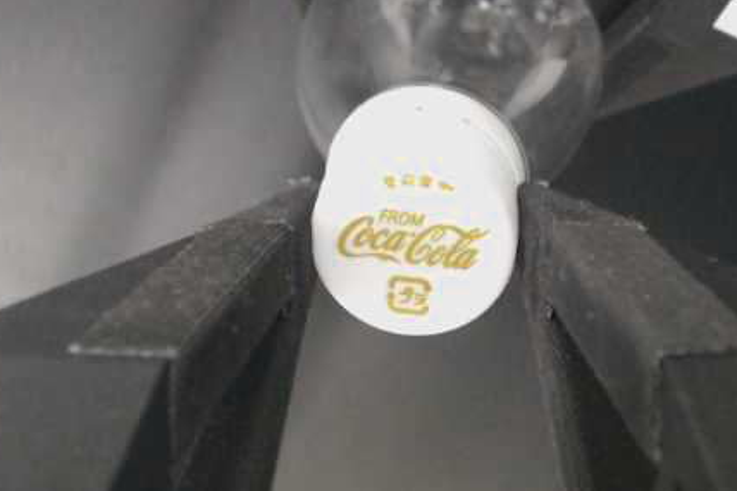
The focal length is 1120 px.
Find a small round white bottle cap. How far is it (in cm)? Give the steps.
Location: (415, 235)
Endpoints: (402, 332), (432, 84)
Span in pixels = sqrt((432 - 402)^2 + (332 - 84)^2) = 250 px
Actual span: about 3.7 cm
Distance = focal length * actual span / span in pixels = 1120 * 3.7 / 250 = 16.6 cm
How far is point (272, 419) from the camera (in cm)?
13.7
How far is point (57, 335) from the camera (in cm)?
9.3
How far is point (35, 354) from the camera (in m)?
0.09
